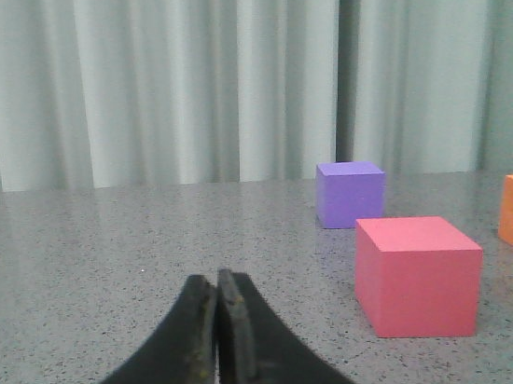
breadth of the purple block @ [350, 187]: 68 mm
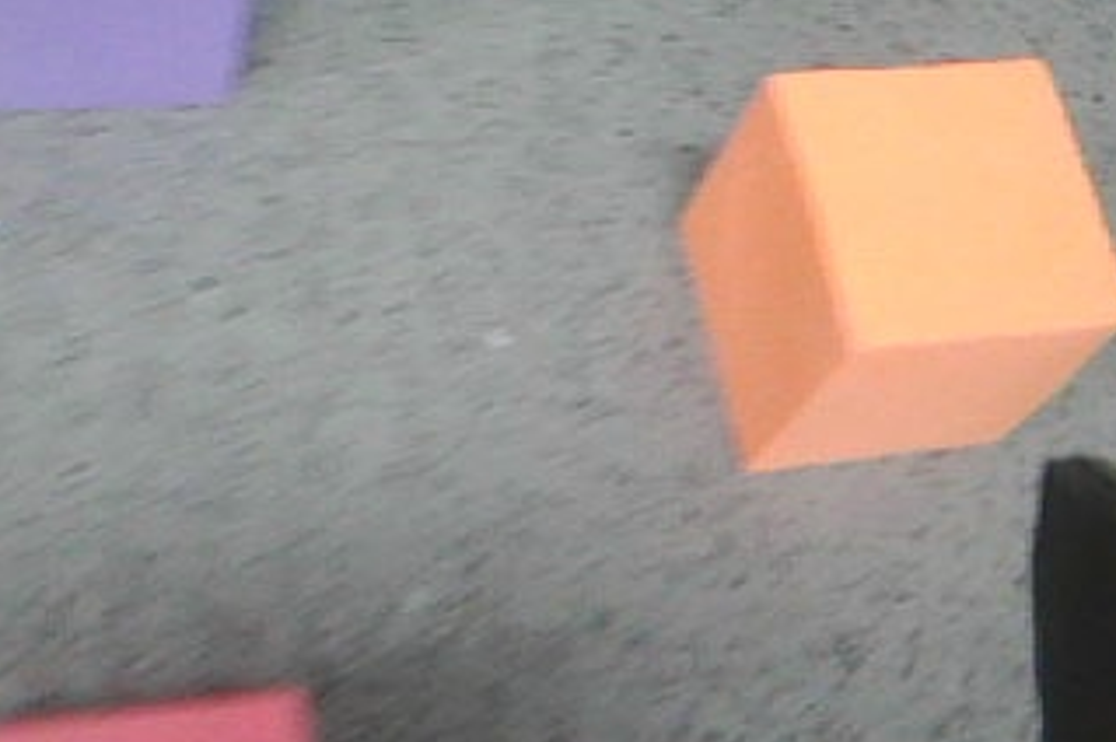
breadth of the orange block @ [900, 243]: 81 mm
